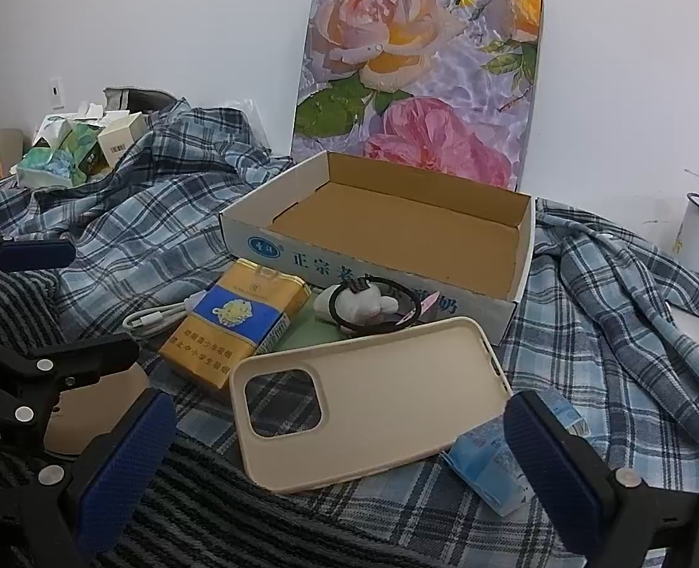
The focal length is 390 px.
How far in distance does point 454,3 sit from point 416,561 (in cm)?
50.2

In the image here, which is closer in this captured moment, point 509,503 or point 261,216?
point 509,503

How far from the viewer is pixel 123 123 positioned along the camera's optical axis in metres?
0.465

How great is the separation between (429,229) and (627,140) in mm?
303

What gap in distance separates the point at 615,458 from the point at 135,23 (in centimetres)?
94.0

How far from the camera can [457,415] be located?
19.5cm

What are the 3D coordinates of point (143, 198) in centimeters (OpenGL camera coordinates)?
(-22.8, 9.4, -38.2)

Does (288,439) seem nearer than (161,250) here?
Yes

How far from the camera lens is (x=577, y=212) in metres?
0.381

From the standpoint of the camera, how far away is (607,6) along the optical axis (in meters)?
0.299

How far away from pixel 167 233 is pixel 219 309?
0.193 metres

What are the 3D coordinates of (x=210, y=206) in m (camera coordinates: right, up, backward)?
(-0.154, 0.086, -0.409)

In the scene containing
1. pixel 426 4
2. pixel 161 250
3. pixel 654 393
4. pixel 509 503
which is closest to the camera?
pixel 509 503

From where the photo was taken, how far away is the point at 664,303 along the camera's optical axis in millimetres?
250

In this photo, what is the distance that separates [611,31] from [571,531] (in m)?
0.513

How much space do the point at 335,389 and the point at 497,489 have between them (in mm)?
97

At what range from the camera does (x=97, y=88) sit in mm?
694

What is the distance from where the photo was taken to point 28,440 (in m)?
0.090

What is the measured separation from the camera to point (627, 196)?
41.1 centimetres

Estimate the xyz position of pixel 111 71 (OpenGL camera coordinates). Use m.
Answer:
(-0.527, 0.472, -0.654)

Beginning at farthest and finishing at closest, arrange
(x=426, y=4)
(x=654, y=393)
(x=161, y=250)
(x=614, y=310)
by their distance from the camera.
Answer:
1. (x=426, y=4)
2. (x=161, y=250)
3. (x=614, y=310)
4. (x=654, y=393)

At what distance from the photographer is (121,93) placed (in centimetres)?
57.9

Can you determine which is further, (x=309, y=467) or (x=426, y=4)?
(x=426, y=4)
